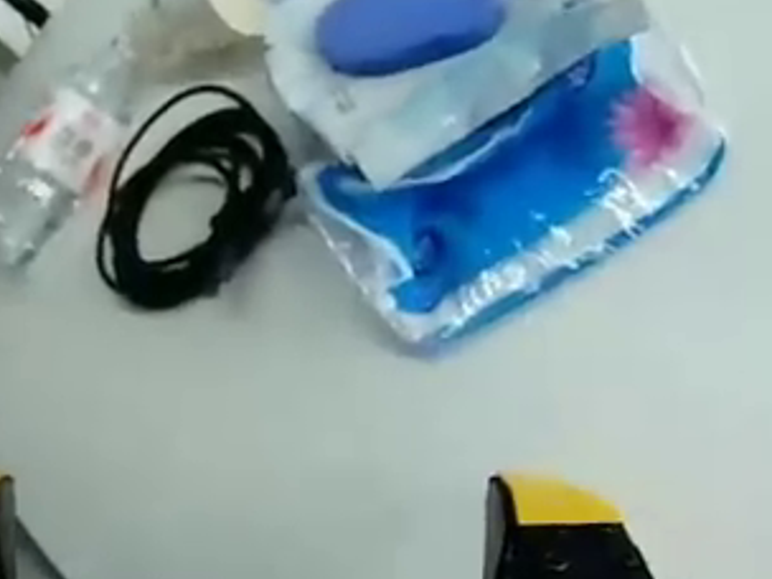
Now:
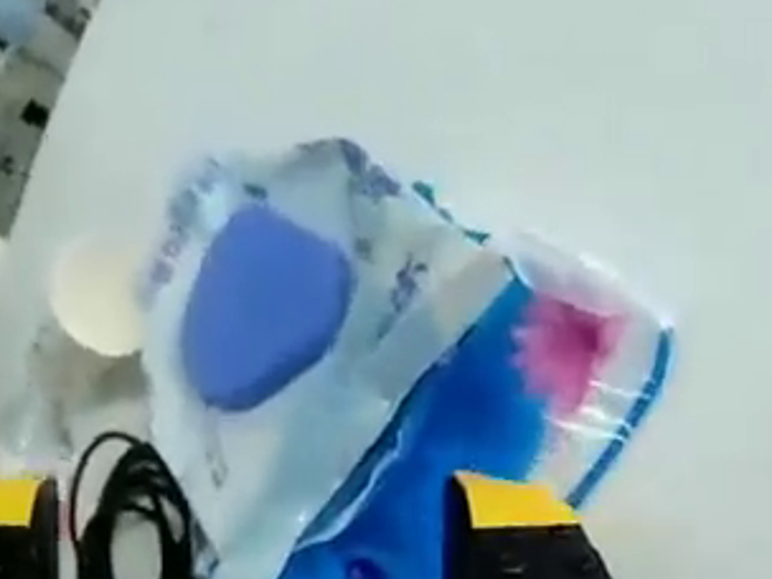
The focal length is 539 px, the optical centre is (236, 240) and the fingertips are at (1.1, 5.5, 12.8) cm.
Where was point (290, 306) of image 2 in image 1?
[442, 14]
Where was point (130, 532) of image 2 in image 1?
[180, 190]
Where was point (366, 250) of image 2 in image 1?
out of view
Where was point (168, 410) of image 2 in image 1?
[291, 67]
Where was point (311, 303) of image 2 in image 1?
[464, 15]
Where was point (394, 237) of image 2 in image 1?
out of view
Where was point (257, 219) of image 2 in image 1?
out of view
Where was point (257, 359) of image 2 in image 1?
[399, 42]
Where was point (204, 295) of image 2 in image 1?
out of view
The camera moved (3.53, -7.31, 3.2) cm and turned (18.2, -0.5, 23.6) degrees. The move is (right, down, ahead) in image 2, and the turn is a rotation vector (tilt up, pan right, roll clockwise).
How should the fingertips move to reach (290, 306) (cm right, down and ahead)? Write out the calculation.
Match in image 1: (442, 14)
Lens distortion: too large to triangulate
Depth ≈ 17.0 cm
Right of the camera = (x - centre x) · depth / focal length = (290 - 236) · 17.0 / 539 = 1.7 cm
Down from the camera = (y - centre y) · depth / focal length = (306 - 240) · 17.0 / 539 = 2.1 cm
Offset = (right, down, depth) - fingertips = (1.7, 2.1, 17.0) - (1.1, 5.5, 12.8) = (0.6, -3.4, 4.2) cm
If I closed now, would that point be between the fingertips? no
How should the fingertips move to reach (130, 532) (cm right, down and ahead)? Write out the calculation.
Match in image 1: (180, 190)
Lens distortion: too large to triangulate
Depth ≈ 23.9 cm
Right of the camera ≈ -5.3 cm
Down from the camera ≈ 14.7 cm
Offset = (right, down, depth) - fingertips = (-5.3, 14.7, 23.9) - (1.1, 5.5, 12.8) = (-6.4, 9.2, 11.1) cm
If I closed now, would that point be between the fingertips? no
